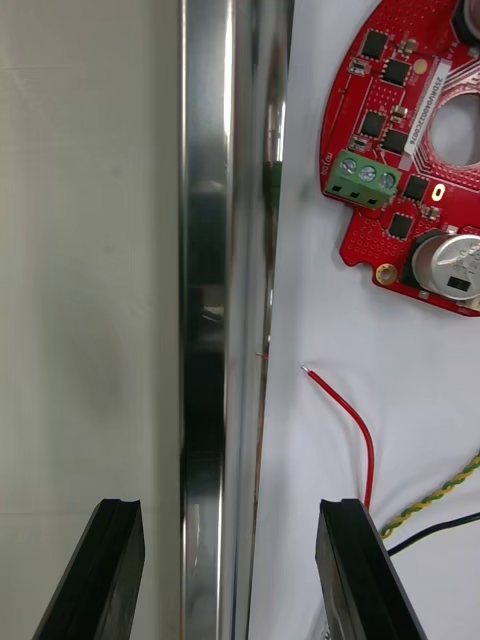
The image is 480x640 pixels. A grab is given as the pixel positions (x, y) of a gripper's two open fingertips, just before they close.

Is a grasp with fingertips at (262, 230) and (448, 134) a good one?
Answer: No

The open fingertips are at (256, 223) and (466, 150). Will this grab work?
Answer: No

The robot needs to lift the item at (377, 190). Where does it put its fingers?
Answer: [[333, 242], [381, 122]]

